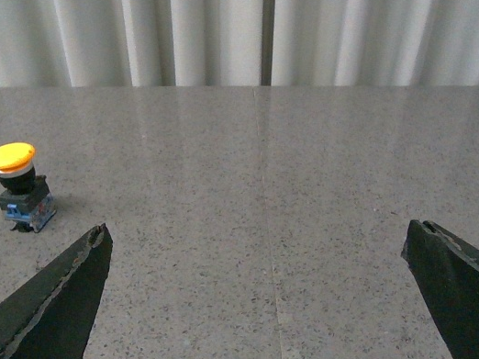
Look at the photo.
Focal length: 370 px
Question: With respect to the gripper, is the yellow-capped push-button located on the left or on the right?
Answer: left

Question: Please estimate how far the yellow-capped push-button lies ahead of the gripper tips along its pointing axis. Answer in cm. Roughly is fine. Digits only.
Answer: 18

